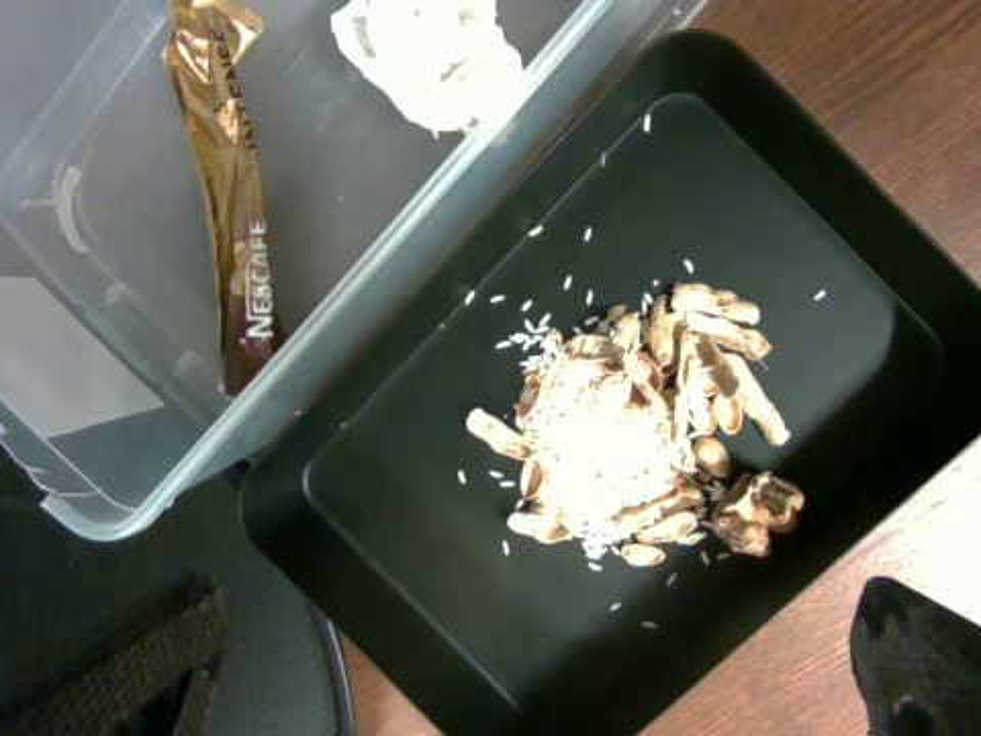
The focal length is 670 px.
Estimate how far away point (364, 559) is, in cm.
31.1
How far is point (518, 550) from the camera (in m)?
0.304
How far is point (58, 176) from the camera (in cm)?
30.7
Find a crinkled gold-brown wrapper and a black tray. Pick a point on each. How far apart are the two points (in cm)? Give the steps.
Crinkled gold-brown wrapper: at (238, 221), depth ≈ 27.4 cm
Black tray: at (728, 191), depth ≈ 28.0 cm
Gap across the image ≈ 20.5 cm
Depth gap = 28.0 − 27.4 = 0.6 cm
Distance = √(gap across the image² + depth gap²) = √(20.5² + 0.6²) = 20.5 cm
